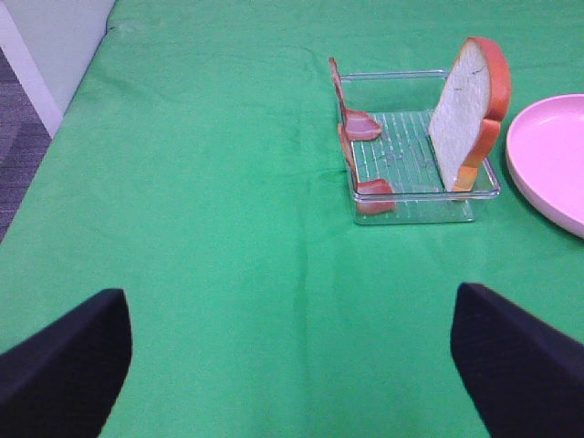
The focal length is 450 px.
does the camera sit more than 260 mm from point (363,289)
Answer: yes
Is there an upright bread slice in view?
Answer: yes
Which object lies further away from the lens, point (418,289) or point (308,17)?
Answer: Point (308,17) is farther.
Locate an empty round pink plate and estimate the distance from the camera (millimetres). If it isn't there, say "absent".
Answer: (553,161), 483 mm
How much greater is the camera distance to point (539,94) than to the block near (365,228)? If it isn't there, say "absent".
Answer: absent
